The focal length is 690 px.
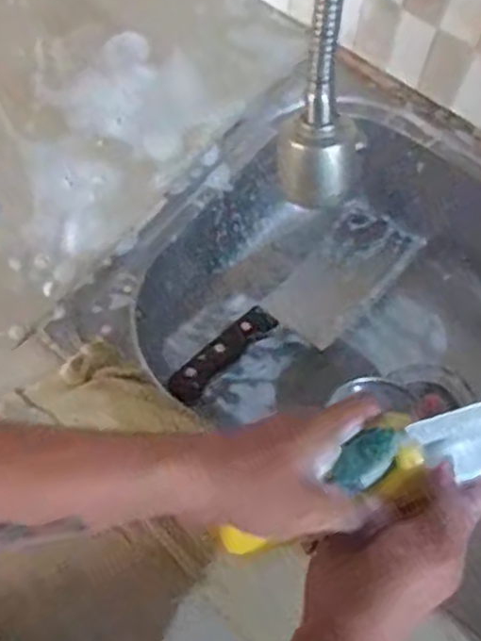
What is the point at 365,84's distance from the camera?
69.4 cm

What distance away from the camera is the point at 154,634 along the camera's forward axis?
489mm

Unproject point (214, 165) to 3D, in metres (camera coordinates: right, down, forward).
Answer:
(-0.024, -0.145, 0.653)

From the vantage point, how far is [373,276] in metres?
0.72

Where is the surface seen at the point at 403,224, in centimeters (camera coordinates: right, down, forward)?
(18.0, -10.5, 76.2)

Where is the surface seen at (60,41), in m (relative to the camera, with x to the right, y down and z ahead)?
(-0.181, -0.281, 0.707)

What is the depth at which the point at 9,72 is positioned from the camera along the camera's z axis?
683 mm

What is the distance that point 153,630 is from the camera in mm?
491

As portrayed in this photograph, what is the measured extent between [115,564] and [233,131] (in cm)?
40.2

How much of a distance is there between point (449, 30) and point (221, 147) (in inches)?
8.83

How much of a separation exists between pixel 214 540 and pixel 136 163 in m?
0.34

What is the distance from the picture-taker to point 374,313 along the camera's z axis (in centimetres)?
75.3

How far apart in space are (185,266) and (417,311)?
272mm

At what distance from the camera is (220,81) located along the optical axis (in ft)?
2.29

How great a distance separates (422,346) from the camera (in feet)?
2.44

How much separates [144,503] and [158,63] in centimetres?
47.1

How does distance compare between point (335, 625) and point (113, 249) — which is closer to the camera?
point (335, 625)

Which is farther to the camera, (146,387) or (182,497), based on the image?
(146,387)

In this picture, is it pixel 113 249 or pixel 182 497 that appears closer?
pixel 182 497

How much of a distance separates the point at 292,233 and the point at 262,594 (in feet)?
1.31

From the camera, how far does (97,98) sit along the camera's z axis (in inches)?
26.36
